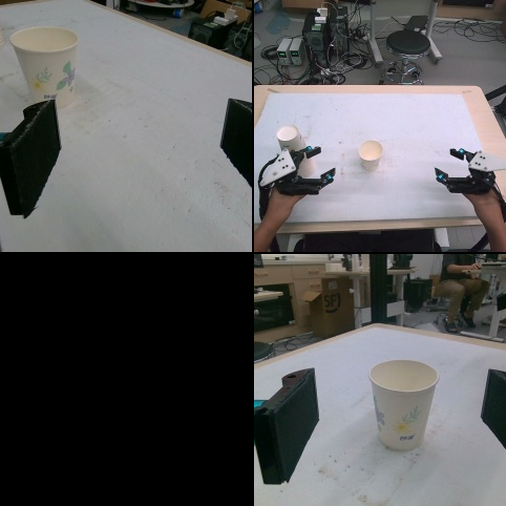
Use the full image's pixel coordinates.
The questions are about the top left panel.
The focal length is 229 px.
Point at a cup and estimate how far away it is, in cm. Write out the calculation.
Position in the image: (47, 63)
Endpoints: (20, 64), (74, 68)
Apparent size = sqrt((74 - 20)^2 + (68 - 64)^2) = 54 px
Real size: about 5.7 cm
Depth = focal length * real size / apparent size = 229 * 5.7 / 54 = 24.2 cm
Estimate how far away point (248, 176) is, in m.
0.093
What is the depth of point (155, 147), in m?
0.252
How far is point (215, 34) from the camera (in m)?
1.548
